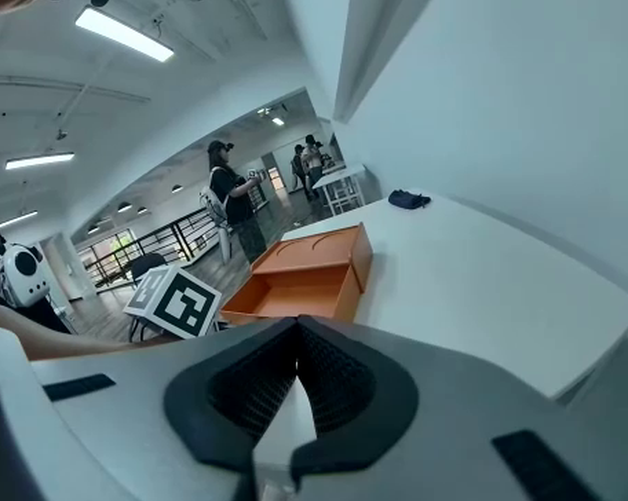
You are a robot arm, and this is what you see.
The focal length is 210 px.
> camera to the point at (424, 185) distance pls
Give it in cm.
Roughly 102.3 centimeters
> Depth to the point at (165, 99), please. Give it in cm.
Roughly 252.1 centimeters
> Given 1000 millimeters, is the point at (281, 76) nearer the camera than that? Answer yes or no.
No
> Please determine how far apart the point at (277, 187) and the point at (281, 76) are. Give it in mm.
Roughly 2581 millimeters
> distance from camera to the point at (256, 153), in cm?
Roughly 419.0 centimeters
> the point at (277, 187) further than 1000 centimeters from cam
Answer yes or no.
No
